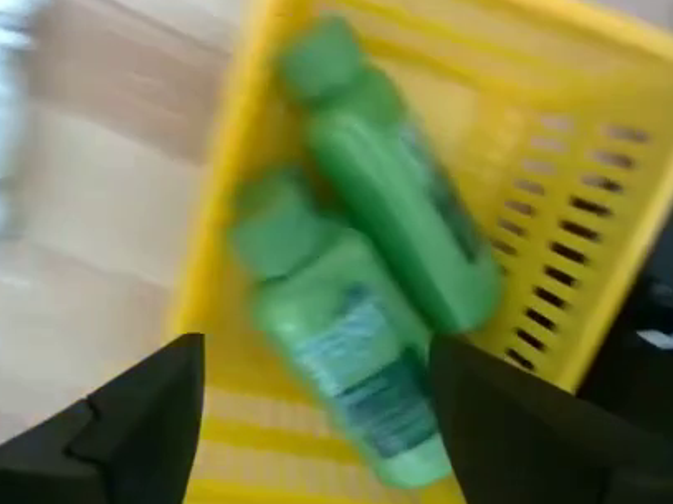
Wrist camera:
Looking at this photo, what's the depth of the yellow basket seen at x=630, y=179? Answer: Depth: 158 millimetres.
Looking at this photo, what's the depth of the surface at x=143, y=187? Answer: Depth: 168 millimetres.
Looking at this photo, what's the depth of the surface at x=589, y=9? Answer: Depth: 127 millimetres.
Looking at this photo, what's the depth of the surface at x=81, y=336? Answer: Depth: 178 millimetres.
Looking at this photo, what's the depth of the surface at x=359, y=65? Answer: Depth: 146 millimetres.
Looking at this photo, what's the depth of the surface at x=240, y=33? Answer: Depth: 162 millimetres.
